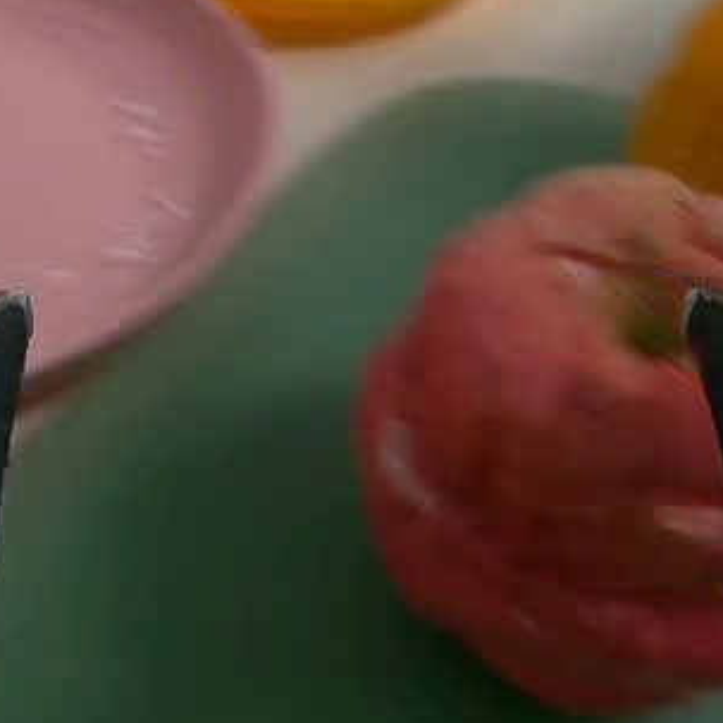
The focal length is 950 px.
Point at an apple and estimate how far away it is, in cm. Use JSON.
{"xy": [607, 433], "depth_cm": 11.2}
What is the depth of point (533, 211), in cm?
13.7
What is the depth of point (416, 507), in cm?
12.7
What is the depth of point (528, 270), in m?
0.127
